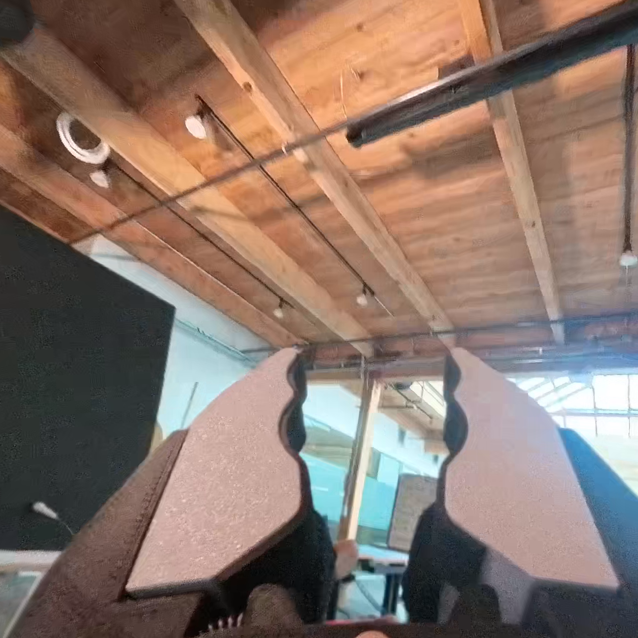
If I drew a straight line from the black rail at [597, 38] to the wooden beamed ceiling at [432, 192], how long would it be? [cm] No need to be exact.
154 cm.
Who's farther from the camera here, the wooden beamed ceiling at [432, 192] or point [112, 158]?
Point [112, 158].
I'd like to know how much farther the black rail at [597, 38] is than the dark panel at [28, 369] from where the camera is. [cm] No need to be exact.
114 cm.
distance camera point [389, 577]
[cm] No need to be exact.
384 cm.
distance from camera to point [439, 540]? [cm] No need to be exact.
7 cm.
Which is closer: point [476, 120], point [531, 546]?
Point [531, 546].
camera to point [552, 328] distance pls
[cm] No need to be exact.
389 cm.
depth from camera for point [609, 75]
[cm] No need to be exact.
220 cm.
